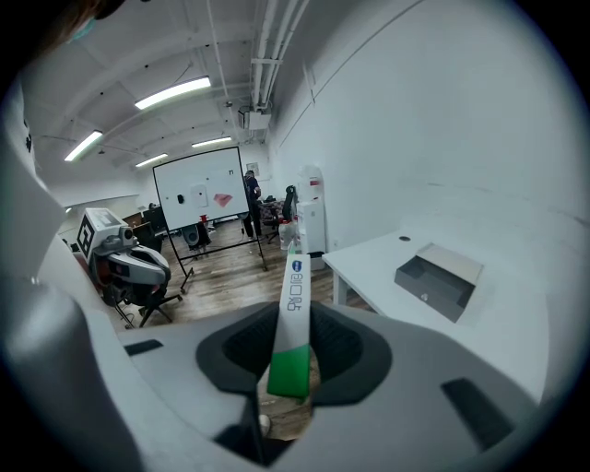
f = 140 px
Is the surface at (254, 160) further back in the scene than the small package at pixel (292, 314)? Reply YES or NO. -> YES
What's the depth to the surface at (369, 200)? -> I'd say 0.995 m.
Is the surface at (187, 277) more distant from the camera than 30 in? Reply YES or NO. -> YES
